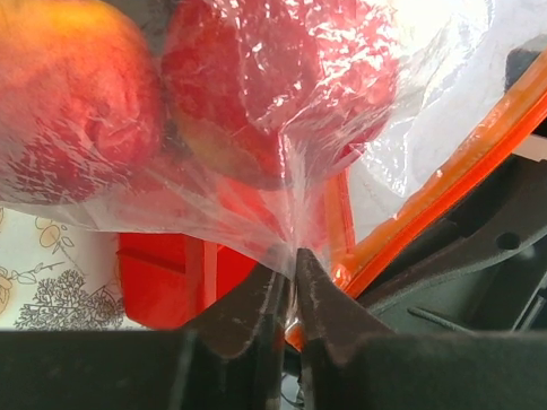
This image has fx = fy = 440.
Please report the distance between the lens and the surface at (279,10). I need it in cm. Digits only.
10.8
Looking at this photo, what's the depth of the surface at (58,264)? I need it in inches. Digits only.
9.8
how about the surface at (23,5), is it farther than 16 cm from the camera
no
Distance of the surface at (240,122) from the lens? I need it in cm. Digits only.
11.2
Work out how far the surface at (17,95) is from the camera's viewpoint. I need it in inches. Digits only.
4.2
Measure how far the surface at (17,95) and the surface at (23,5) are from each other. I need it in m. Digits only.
0.021
